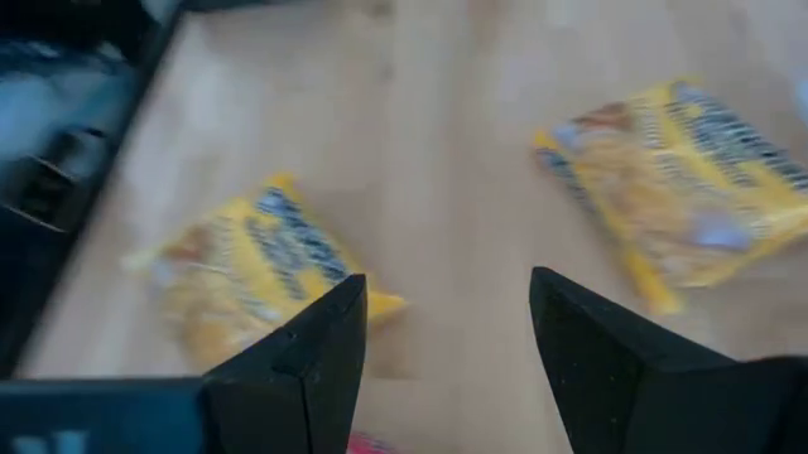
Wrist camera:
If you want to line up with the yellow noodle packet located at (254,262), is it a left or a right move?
left
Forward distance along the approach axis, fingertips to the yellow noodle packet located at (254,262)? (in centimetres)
11.6
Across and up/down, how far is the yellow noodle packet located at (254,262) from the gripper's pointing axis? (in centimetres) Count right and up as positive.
[-9.5, -4.6]
